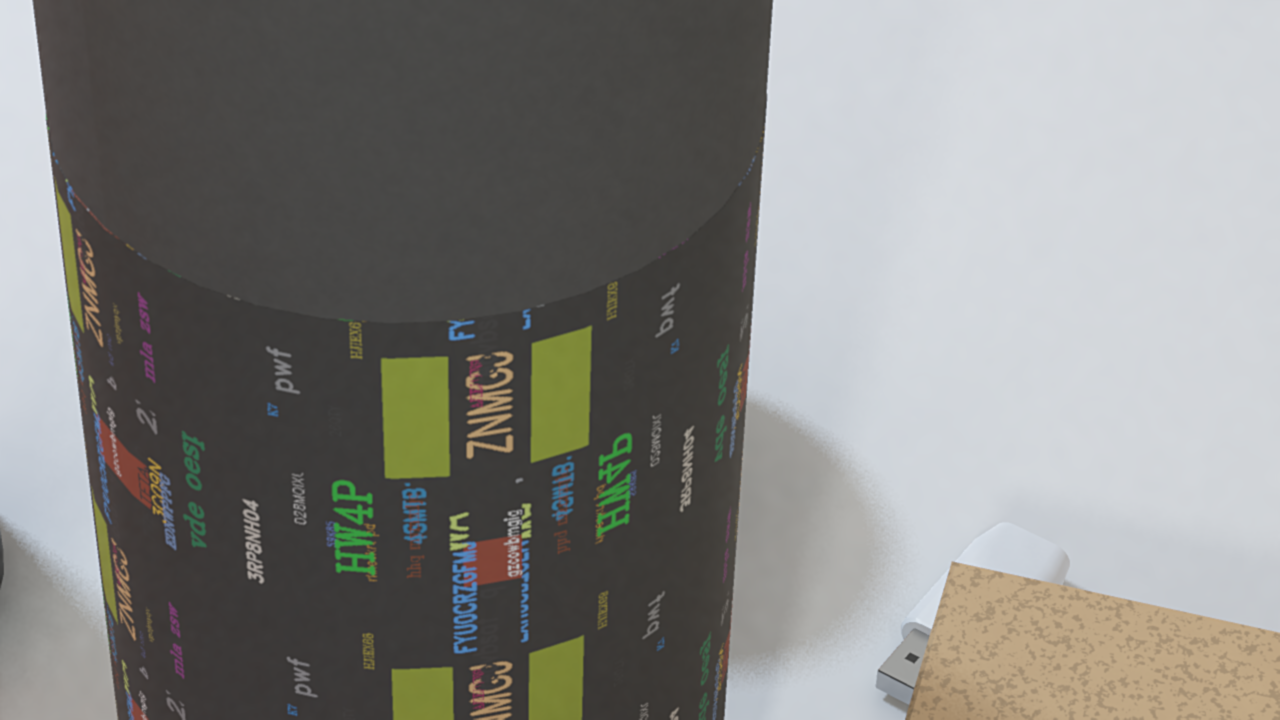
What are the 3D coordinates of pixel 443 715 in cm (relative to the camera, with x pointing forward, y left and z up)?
(40.2, 2.5, -4.5)

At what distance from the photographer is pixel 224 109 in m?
0.342

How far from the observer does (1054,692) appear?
45.2 centimetres

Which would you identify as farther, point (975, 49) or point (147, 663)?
point (975, 49)

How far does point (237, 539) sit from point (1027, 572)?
19.0cm

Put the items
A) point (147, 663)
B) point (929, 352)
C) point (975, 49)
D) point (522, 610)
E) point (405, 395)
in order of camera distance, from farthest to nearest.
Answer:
point (975, 49), point (929, 352), point (147, 663), point (522, 610), point (405, 395)

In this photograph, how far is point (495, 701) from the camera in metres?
0.402

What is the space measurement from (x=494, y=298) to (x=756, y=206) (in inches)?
1.85

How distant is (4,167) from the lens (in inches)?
24.58

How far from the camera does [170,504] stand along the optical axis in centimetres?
39.1

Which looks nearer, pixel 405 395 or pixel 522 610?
pixel 405 395

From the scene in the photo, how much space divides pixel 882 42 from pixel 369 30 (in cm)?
34.4

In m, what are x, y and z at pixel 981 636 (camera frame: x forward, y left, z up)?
(0.460, -0.049, -0.040)

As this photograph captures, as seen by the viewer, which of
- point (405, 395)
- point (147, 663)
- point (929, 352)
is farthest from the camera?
point (929, 352)

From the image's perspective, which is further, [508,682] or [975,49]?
[975,49]

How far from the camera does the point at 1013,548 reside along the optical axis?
1.779ft

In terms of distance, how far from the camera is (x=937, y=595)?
1.750 feet

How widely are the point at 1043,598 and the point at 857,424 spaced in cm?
11.4

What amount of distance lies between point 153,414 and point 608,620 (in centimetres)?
6.4

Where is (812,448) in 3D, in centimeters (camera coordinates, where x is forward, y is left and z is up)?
(57.1, -3.1, -1.6)

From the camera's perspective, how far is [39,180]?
0.622 meters

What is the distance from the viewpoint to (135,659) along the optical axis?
42.3cm

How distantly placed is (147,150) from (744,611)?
0.211 m
